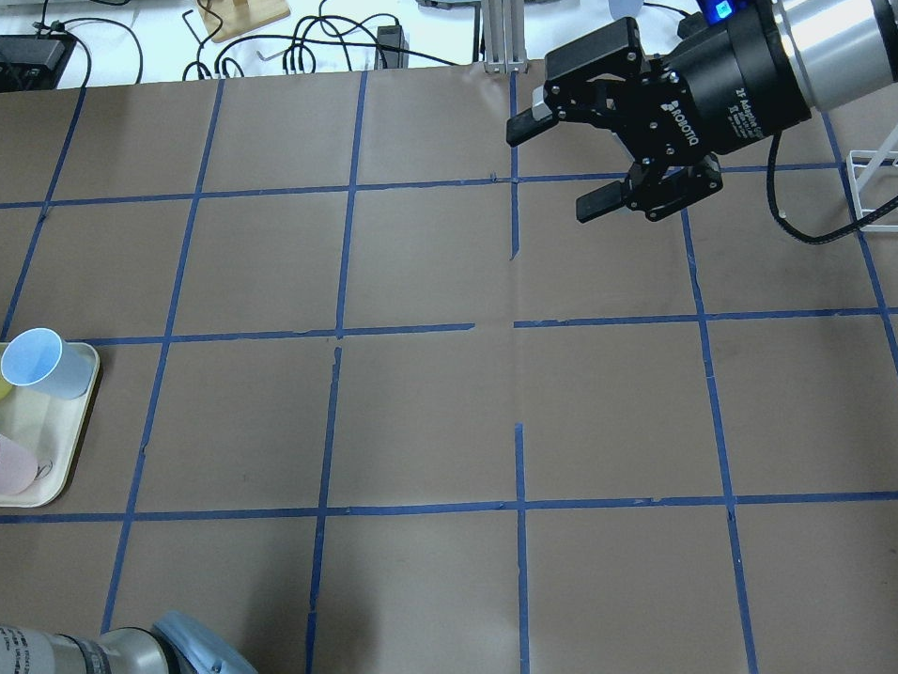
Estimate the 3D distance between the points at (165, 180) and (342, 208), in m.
0.292
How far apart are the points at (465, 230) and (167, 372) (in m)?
0.449
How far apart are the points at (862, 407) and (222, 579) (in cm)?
79.8
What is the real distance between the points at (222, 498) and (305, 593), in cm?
16.1
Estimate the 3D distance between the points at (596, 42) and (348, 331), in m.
0.600
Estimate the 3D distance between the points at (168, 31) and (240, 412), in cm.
86.3
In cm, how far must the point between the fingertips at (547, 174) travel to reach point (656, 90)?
10.4
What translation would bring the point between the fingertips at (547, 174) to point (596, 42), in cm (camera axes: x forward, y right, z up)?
-8.8, 2.3, 5.6
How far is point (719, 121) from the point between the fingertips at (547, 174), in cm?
13.1
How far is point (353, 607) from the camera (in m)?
0.747
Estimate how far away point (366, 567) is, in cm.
76.6
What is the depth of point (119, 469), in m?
0.831
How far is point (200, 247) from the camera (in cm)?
95.9
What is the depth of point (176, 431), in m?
0.850
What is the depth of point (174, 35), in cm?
126.4
